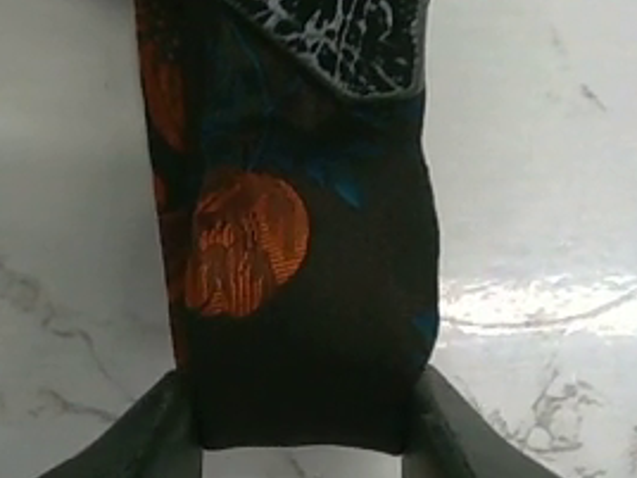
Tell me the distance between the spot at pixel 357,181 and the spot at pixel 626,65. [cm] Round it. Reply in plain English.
The distance from the spot at pixel 357,181 to the spot at pixel 626,65 is 5 centimeters.
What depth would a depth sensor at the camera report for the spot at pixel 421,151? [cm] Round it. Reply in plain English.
The depth of the spot at pixel 421,151 is 15 centimeters.
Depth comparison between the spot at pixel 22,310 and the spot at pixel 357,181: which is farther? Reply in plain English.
Of the spot at pixel 22,310 and the spot at pixel 357,181, the one with the larger depth is the spot at pixel 22,310.
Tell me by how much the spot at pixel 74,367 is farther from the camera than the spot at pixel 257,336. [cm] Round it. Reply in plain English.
From the camera, the spot at pixel 74,367 is more distant than the spot at pixel 257,336 by 3 centimeters.
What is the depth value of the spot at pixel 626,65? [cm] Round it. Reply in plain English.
The range from the camera to the spot at pixel 626,65 is 16 centimeters.
